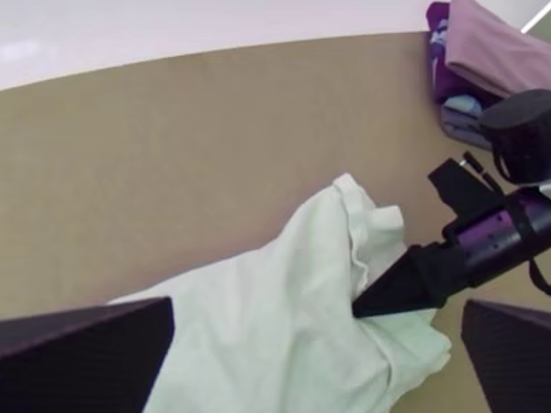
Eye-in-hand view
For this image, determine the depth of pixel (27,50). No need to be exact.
43 centimetres.
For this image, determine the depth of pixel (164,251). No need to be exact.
41 centimetres.
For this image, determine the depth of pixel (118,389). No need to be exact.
8 centimetres.
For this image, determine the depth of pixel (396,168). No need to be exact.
53 centimetres.
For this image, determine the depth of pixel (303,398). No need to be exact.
37 centimetres.
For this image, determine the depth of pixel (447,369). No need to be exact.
45 centimetres.
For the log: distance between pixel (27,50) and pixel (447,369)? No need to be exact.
53 centimetres.
